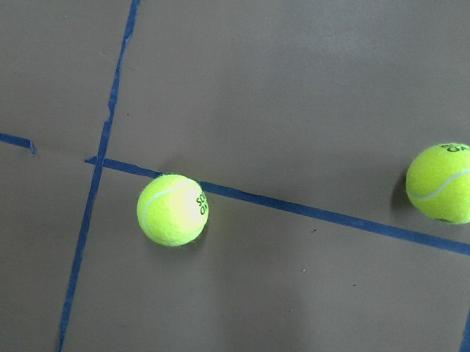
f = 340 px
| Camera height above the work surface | 35.0 cm |
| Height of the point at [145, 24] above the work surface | 0.0 cm |
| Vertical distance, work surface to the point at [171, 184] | 5.5 cm |
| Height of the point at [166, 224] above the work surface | 6.4 cm |
